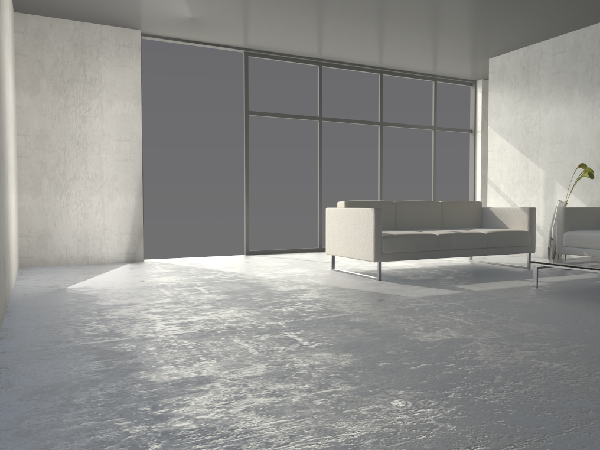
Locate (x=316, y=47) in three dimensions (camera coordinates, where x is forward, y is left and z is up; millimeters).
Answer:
(6265, -194, 2121)

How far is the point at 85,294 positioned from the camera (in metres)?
3.62

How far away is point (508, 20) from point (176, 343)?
4.82 metres

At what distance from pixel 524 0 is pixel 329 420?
470 cm

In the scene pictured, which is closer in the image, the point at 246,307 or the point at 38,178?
the point at 246,307

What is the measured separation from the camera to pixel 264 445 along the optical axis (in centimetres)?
134

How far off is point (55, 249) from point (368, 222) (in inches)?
127

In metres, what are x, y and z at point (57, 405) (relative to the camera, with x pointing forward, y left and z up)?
(1.61, 0.74, -0.55)

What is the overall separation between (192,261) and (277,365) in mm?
3858

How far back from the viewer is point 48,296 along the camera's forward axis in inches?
139

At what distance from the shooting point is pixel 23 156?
5.18 metres

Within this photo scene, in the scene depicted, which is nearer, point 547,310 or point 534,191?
point 547,310

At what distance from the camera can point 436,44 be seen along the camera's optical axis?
6157 millimetres

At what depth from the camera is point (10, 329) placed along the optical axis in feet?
8.52

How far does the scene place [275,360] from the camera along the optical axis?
6.79 feet

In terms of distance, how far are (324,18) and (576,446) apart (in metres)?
4.79

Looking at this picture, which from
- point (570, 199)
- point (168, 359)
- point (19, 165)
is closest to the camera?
point (168, 359)

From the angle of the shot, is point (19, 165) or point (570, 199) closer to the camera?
point (19, 165)

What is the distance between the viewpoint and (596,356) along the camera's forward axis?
2120 millimetres

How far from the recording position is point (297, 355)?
214 centimetres

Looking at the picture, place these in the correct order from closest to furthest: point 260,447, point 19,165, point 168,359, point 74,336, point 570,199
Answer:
point 260,447 → point 168,359 → point 74,336 → point 19,165 → point 570,199

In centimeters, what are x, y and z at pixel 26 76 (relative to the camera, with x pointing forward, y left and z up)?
(517, 270, 147)

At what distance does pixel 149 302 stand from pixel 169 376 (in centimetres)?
153
